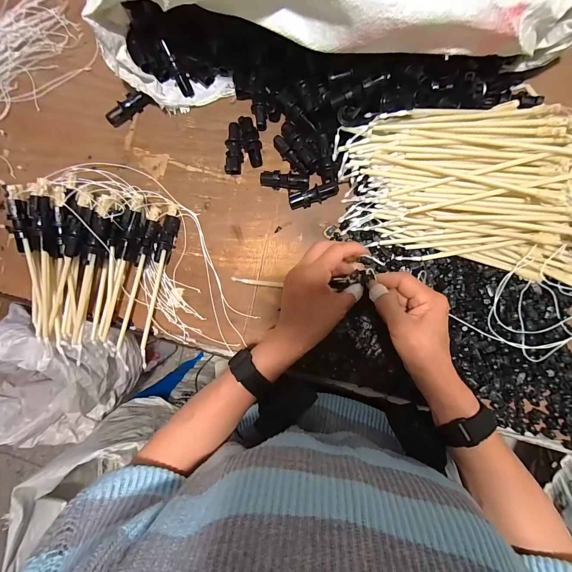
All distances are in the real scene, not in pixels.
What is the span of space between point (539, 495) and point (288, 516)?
9.75 inches

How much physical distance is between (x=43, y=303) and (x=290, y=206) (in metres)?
0.35

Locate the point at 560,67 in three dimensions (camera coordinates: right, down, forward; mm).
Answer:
(361, -287, 411)

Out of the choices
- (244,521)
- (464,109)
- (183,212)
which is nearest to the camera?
(244,521)

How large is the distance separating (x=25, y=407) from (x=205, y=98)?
0.79 m

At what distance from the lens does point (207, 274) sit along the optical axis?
0.43 metres

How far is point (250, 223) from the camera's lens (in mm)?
438

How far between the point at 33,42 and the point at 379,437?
73.9cm

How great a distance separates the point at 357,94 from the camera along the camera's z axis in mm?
363

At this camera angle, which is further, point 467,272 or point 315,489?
point 467,272

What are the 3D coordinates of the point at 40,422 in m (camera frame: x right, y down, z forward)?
(-0.570, 0.317, 0.725)

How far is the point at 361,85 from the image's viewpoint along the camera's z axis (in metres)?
0.36

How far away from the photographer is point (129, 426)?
24.57 inches

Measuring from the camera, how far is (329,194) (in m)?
0.42

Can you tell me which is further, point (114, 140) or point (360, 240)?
point (114, 140)

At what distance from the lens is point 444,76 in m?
0.37

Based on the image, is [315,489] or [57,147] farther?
[57,147]

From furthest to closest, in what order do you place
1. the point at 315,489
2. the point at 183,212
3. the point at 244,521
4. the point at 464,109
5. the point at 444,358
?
the point at 183,212
the point at 464,109
the point at 444,358
the point at 315,489
the point at 244,521

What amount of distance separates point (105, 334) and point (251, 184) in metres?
0.28

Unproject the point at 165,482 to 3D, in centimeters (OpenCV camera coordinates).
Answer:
(-10.7, 17.4, 27.7)

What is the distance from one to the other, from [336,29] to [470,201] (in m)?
0.23

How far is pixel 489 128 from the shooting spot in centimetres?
35.4

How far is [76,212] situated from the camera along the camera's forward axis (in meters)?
0.38
